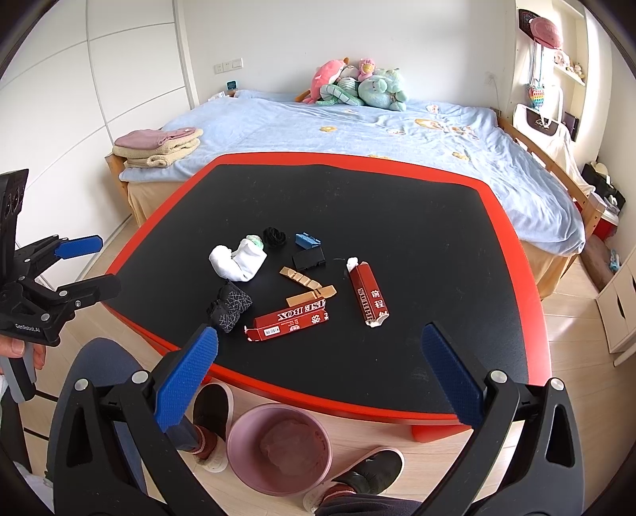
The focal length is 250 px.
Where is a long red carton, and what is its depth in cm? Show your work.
Location: (290, 319)
Endpoints: (245, 333), (324, 309)
Size in pixels = sqrt((324 - 245)^2 + (333 - 309)^2) = 83 px
True size ≈ 9.0 cm
Depth = focal length * true size / size in pixels = 250 * 9.0 / 83 = 27.1 cm
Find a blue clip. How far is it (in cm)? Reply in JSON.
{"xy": [303, 241], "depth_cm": 34.5}
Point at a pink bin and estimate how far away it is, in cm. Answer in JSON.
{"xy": [246, 457], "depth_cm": 39.5}
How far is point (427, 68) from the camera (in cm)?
108.0
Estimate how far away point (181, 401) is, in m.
0.07
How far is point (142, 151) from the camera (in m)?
0.72
